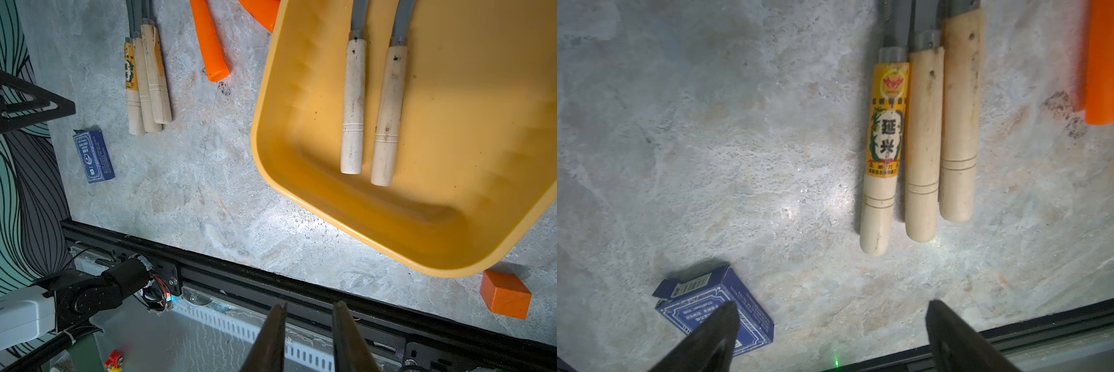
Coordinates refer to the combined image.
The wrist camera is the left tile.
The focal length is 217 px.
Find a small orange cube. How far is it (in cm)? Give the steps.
Position in the image: (505, 293)
Edges: (501, 314), (510, 274)
Apparent size = √((510 − 501)² + (314 − 274)²) = 41 px
Real size ≈ 4.0 cm
Distance = focal length × real size ÷ apparent size = 217 × 4.0 ÷ 41 = 21.2 cm
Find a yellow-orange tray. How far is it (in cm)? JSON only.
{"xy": [457, 133], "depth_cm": 22.2}
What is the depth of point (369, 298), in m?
0.31
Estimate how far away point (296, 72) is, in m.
0.24
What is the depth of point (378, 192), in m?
0.26
